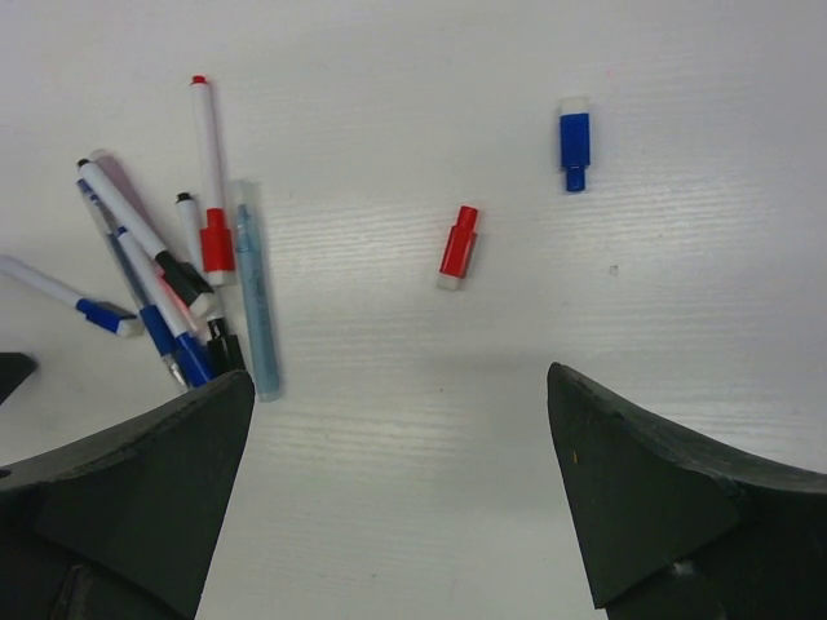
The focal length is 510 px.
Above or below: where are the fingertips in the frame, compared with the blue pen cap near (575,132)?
below
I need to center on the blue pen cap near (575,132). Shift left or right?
right
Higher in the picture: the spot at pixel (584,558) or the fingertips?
the fingertips
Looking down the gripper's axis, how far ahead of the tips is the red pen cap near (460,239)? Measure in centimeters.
around 9.8 centimeters
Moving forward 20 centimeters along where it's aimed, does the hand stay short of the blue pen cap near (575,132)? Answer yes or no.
no
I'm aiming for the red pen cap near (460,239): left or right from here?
right
